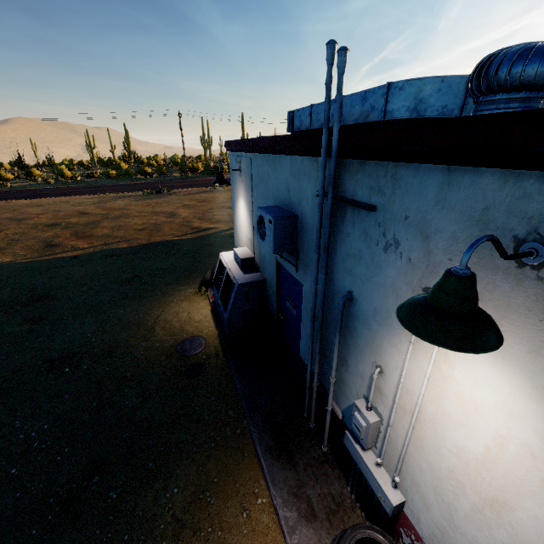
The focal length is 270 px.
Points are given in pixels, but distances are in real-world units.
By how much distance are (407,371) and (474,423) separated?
58cm

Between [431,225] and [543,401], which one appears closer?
[543,401]

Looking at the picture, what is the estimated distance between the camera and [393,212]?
2234 millimetres

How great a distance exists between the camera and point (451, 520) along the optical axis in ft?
7.05

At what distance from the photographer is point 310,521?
10.8 feet

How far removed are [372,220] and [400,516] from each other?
117 inches

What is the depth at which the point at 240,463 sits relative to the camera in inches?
157

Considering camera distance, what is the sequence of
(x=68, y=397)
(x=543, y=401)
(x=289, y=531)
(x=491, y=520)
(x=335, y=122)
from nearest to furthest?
(x=543, y=401) < (x=491, y=520) < (x=335, y=122) < (x=289, y=531) < (x=68, y=397)

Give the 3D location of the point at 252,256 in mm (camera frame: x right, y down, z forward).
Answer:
(-463, -365, 6309)

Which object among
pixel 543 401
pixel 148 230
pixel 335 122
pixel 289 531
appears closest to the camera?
pixel 543 401

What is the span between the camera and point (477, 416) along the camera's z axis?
5.97ft

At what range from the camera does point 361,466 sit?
9.94 feet

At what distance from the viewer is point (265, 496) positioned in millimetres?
3582

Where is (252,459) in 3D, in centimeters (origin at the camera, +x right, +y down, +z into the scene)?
(-30, 278, 404)

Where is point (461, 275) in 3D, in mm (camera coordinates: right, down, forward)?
(850, 17, 1223)

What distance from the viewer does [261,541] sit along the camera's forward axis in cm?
317

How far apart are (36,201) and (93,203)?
5489mm

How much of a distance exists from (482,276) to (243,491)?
3911 millimetres

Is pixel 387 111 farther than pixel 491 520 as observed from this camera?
Yes

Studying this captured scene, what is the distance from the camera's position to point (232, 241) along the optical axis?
534 inches

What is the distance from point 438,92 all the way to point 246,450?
5.36 metres

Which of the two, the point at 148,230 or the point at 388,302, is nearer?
the point at 388,302

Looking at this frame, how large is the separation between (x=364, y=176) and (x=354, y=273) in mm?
964
